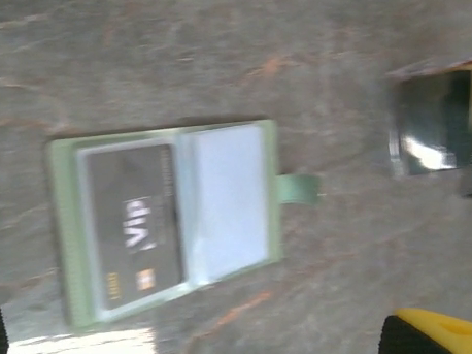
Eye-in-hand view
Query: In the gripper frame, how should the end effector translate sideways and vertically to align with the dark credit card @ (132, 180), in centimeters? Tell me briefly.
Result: Move the gripper 3.4 cm left and 2.9 cm down.
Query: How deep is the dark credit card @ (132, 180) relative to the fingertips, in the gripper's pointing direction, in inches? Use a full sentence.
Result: The fingertips would come level with the dark credit card @ (132, 180) after a forward move of 5.3 in.
